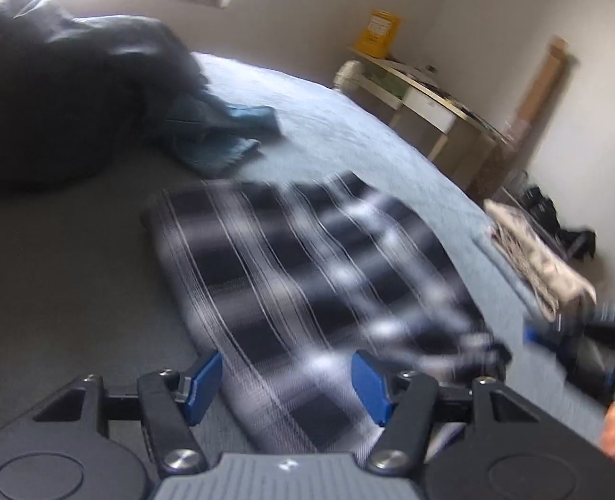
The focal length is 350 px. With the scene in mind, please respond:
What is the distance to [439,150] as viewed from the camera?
1273 mm

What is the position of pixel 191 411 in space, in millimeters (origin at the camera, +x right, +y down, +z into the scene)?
(-31, 44, 85)

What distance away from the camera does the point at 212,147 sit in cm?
40.2

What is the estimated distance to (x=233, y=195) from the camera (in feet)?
0.902

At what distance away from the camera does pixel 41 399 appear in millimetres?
134

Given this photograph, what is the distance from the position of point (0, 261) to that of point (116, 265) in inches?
3.57

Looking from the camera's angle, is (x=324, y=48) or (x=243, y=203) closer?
(x=243, y=203)

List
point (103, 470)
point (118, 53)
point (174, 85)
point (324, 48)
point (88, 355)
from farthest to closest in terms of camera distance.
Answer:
point (324, 48), point (174, 85), point (118, 53), point (88, 355), point (103, 470)

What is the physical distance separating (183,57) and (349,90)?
36.91 inches

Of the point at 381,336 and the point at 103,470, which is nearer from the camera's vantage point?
the point at 103,470

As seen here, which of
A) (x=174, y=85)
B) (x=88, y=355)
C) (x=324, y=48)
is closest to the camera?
(x=88, y=355)

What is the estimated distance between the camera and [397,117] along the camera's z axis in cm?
146.8

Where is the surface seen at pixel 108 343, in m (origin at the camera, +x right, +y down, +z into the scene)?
(-0.117, 0.054, 0.180)

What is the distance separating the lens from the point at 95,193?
26.2 cm

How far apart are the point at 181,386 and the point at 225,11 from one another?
1.586 m

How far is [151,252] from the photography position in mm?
248

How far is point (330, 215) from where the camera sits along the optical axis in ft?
1.083

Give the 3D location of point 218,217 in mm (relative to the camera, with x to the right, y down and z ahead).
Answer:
(-64, -24, 251)

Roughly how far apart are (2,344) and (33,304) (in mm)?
35

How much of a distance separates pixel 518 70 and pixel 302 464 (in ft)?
6.547

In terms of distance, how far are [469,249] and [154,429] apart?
1.886 feet

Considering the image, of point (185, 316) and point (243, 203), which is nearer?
point (185, 316)

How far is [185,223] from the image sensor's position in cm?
23.3
